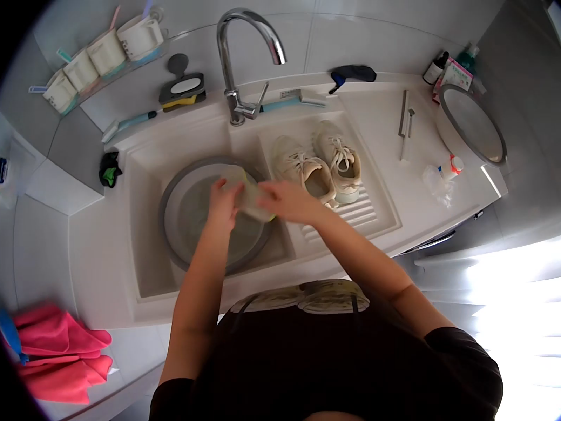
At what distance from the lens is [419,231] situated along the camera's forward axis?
0.524 metres

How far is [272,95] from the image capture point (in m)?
0.615

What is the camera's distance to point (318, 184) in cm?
54.7

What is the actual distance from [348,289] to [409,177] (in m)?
0.468

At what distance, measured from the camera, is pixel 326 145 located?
21.24 inches

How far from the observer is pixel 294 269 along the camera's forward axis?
51.8 cm

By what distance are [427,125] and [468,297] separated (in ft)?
3.303

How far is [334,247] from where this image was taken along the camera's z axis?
1.128 ft

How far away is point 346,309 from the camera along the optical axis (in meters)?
0.213

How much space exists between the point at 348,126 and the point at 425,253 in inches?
51.01

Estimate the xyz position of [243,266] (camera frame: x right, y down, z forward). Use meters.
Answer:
(-0.112, 0.164, 0.618)

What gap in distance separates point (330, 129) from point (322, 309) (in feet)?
1.674

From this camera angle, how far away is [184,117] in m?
0.588

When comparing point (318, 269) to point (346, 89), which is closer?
point (318, 269)

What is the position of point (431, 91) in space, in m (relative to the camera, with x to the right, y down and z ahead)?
(0.654, -0.544, 0.674)

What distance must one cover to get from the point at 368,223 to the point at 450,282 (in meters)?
0.944

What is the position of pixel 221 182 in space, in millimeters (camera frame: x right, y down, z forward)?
(-146, -68, 517)

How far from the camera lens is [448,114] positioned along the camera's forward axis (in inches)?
19.17

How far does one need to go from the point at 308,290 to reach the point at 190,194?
60.0 cm
